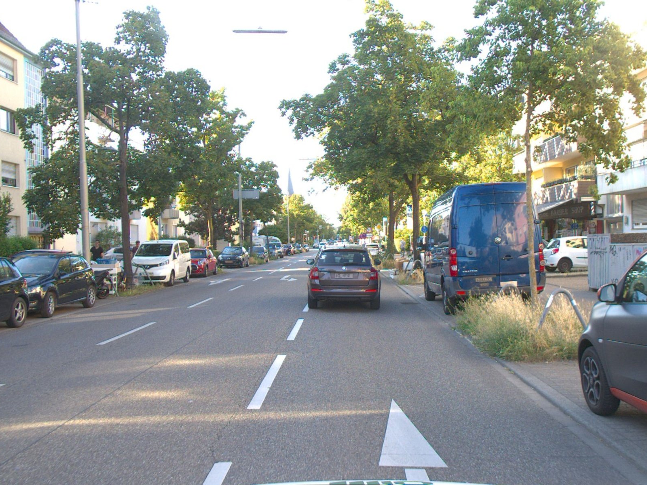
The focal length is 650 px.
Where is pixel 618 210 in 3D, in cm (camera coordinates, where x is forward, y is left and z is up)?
(3371, -1544, 161)

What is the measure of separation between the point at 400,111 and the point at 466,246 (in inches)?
444

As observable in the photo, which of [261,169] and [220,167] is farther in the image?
[261,169]

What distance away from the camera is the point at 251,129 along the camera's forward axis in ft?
129

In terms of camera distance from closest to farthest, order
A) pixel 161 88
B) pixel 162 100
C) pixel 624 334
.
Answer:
pixel 624 334 → pixel 162 100 → pixel 161 88

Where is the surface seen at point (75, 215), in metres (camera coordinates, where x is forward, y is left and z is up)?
(22.07, 8.27, 0.85)

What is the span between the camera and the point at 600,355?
5797mm

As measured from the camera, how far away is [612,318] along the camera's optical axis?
5444 mm

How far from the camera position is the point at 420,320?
1331 cm

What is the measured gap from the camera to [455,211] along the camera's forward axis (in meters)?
13.2

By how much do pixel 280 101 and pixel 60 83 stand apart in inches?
323

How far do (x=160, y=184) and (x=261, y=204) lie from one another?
25.5 meters

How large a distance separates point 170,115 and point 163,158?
179 centimetres

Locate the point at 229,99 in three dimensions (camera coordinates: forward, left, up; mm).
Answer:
(38939, 5583, 8109)

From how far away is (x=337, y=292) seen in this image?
14.4m

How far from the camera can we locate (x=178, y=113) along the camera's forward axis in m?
25.0

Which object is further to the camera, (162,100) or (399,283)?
(399,283)

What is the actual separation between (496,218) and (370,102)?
448 inches

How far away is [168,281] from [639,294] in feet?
75.8

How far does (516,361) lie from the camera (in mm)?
8501

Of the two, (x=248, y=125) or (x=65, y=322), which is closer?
(x=65, y=322)

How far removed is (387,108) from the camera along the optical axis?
2567 centimetres

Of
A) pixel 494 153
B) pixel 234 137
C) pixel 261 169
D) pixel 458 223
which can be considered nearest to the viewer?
pixel 458 223
